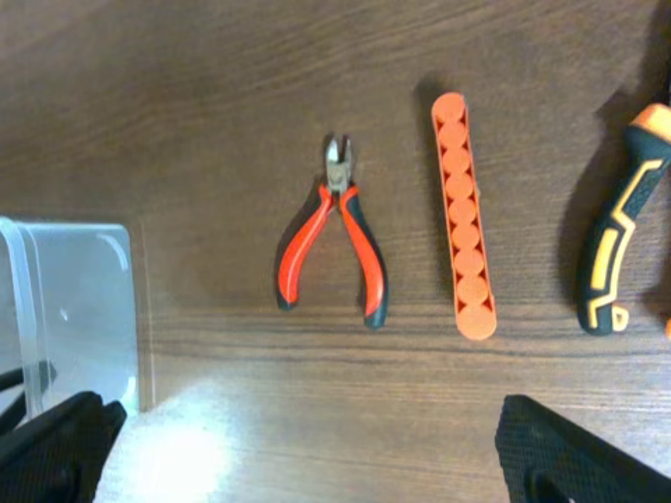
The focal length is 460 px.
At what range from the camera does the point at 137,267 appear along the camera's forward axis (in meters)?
0.343

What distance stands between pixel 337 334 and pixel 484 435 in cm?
10.0

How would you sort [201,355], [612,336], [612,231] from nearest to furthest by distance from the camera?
[612,231]
[612,336]
[201,355]

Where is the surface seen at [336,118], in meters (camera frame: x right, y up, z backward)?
(0.000, 0.079, -0.270)

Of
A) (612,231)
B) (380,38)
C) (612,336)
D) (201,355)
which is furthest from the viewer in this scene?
(201,355)

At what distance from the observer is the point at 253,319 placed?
0.309 metres

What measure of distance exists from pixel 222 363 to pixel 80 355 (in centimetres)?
10.3

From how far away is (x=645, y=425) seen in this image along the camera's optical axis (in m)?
0.234

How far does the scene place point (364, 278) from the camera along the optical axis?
0.908ft

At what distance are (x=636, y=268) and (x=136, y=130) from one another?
32.4 cm

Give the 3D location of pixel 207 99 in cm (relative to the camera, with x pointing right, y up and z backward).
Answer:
(-8.7, 10.3, -30.1)

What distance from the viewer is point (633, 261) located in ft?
0.742

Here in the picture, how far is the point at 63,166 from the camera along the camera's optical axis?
0.361 m

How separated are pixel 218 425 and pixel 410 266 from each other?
7.48 inches

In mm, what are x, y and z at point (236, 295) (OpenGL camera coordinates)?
(-69, -31, -312)

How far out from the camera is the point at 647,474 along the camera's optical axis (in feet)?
0.215

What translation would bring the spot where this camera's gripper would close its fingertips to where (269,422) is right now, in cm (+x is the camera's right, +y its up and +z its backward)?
(-3.9, -8.6, -22.1)

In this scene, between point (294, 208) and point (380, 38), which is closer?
point (380, 38)

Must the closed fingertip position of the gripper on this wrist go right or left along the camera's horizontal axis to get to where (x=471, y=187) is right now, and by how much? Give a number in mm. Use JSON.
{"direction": "right", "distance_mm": 74}

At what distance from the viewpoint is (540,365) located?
24.7cm

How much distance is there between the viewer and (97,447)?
88 millimetres

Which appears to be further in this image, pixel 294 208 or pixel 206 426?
pixel 206 426

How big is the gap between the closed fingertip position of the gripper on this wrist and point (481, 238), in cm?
16.3

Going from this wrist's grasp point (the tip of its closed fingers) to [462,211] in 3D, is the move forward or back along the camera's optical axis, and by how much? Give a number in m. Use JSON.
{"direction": "forward", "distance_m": 0.136}

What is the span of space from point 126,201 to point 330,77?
18.6 centimetres

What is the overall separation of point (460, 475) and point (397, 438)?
40 millimetres

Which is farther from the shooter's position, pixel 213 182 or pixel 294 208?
pixel 213 182
